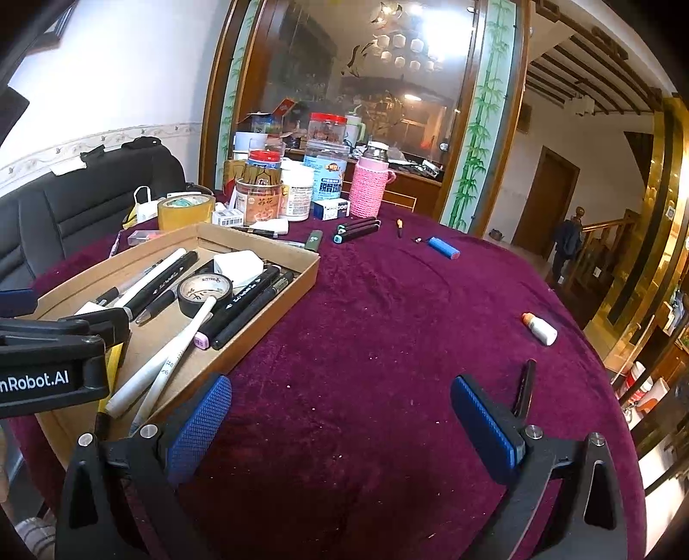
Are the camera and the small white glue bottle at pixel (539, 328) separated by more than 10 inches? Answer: yes
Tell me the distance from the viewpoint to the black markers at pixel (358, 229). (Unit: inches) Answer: It's about 20 inches away.
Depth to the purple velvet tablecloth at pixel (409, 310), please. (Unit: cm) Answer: It's roughly 32 centimeters from the lens.
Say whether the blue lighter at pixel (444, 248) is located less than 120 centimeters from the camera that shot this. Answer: yes
